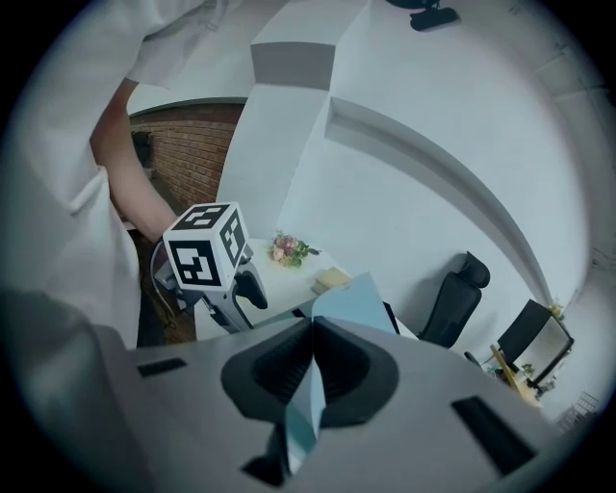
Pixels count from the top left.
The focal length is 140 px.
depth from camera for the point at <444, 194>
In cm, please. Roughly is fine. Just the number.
62
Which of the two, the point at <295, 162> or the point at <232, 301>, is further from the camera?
point at <295, 162>
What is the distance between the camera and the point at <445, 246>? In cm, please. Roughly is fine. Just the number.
70
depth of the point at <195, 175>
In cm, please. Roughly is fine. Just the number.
90
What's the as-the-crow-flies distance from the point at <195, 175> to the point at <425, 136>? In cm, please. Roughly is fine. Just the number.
149
